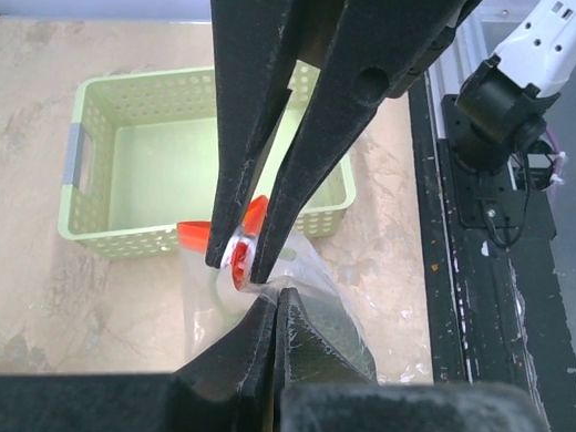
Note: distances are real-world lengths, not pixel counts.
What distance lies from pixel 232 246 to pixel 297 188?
1.23 inches

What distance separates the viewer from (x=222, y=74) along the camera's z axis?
10.1 cm

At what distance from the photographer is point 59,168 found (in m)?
0.557

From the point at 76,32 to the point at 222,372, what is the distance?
74.0cm

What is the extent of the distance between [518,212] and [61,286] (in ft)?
1.754

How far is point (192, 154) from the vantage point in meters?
0.560

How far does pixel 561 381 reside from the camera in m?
0.414

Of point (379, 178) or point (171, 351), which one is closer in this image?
point (171, 351)

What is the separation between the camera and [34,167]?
1.835 ft

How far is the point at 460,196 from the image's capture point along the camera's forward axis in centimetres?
51.3

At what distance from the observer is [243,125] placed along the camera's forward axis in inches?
4.27

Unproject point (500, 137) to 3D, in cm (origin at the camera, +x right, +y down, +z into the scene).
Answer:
(21.7, -8.0, 43.3)

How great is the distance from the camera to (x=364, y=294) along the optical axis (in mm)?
472

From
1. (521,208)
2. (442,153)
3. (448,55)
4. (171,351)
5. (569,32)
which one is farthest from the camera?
(448,55)

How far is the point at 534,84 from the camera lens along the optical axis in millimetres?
391

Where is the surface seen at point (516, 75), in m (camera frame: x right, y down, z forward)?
(0.217, -0.133, 0.400)

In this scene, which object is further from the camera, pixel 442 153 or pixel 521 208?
pixel 442 153

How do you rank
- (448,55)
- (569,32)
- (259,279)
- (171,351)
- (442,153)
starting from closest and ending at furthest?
1. (259,279)
2. (569,32)
3. (171,351)
4. (442,153)
5. (448,55)

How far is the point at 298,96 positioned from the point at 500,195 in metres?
0.284

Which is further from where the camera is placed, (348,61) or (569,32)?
(569,32)

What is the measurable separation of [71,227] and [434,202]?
407mm

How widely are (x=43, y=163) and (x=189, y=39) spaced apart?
0.278m

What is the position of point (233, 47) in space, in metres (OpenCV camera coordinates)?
(-0.012, -0.037, 0.096)
